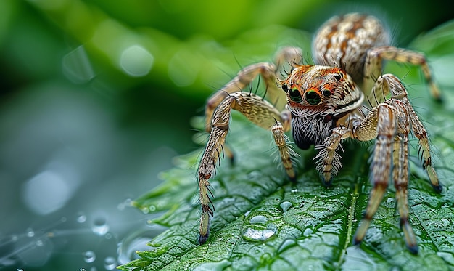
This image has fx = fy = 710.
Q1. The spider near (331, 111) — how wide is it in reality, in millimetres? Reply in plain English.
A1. Side to side, the width of the spider near (331, 111) is about 11 millimetres.

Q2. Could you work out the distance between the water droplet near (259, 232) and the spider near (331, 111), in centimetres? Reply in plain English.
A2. The real-world distance between the water droplet near (259, 232) and the spider near (331, 111) is approximately 0.7 centimetres.

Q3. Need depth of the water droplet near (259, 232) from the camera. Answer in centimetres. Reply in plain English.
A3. Along the camera's viewing axis, the water droplet near (259, 232) is 3.1 centimetres out.

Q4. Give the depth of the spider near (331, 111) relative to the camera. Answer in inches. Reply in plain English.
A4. From the lens, the spider near (331, 111) is about 1.3 inches away.

